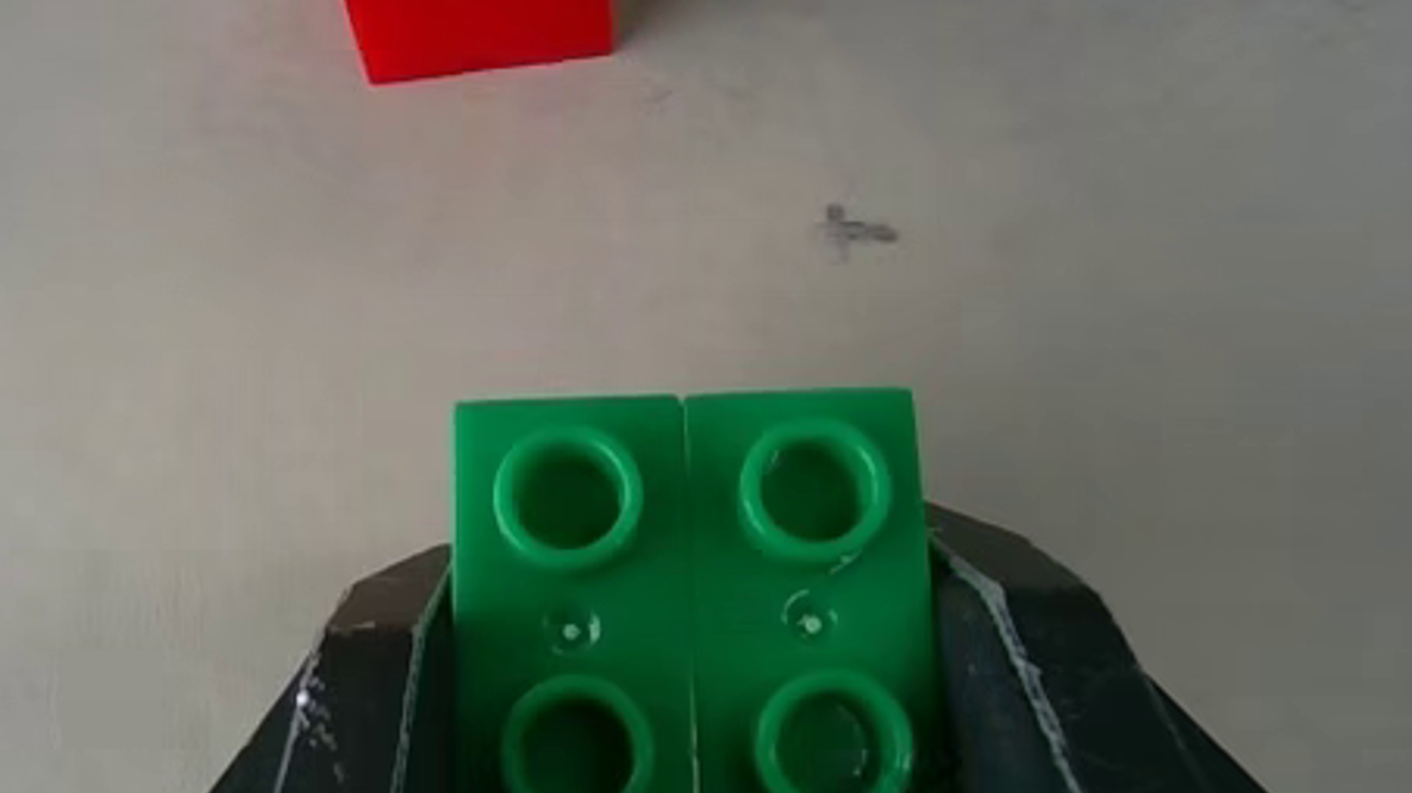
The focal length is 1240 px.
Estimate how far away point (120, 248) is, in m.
0.146
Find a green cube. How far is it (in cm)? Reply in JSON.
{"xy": [573, 782], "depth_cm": 8.3}
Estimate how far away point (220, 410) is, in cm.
13.8
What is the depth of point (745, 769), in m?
0.082
